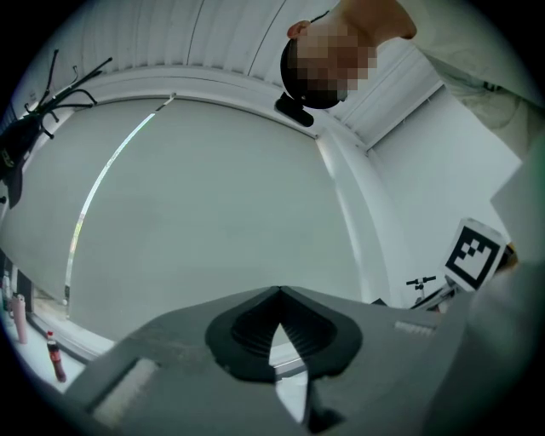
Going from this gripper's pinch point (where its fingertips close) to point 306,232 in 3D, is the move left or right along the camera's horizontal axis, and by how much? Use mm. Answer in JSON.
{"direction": "right", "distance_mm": 192}

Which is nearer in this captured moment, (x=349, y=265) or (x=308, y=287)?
(x=308, y=287)

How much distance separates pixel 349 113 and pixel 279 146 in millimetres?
1359

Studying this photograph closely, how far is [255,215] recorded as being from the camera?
66.6cm

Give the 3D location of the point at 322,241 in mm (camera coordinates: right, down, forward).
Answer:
(309, 134, 790)

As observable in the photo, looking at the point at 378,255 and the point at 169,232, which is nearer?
the point at 169,232

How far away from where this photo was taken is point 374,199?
100.1cm

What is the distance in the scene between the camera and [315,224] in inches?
32.43

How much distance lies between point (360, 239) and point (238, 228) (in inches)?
35.00

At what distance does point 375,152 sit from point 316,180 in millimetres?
1583

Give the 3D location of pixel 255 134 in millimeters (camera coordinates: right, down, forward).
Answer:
(-166, -751, 983)

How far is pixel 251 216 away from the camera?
0.654 metres

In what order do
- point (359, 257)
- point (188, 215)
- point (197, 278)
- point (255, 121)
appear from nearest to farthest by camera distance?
point (197, 278), point (188, 215), point (359, 257), point (255, 121)

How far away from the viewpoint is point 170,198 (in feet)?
1.671

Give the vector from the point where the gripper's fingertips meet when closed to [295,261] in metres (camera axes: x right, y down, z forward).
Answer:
(0.107, 0.161, 0.546)

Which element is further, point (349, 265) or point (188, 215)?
point (349, 265)

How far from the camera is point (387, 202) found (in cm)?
123.3

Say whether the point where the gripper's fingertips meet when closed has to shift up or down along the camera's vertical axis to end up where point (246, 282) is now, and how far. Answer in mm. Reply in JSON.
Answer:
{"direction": "down", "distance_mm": 212}

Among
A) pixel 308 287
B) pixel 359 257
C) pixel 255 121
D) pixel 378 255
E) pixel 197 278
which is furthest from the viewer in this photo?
pixel 255 121

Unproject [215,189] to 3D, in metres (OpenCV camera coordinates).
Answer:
(-0.310, -0.163, 0.627)

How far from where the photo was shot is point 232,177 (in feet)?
2.311

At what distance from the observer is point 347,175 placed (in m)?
1.049

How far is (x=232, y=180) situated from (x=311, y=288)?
2.404ft

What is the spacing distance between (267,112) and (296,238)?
1.398 m

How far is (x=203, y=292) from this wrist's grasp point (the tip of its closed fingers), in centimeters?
48.5

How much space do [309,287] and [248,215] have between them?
0.496 m

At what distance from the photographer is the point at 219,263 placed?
19.71 inches
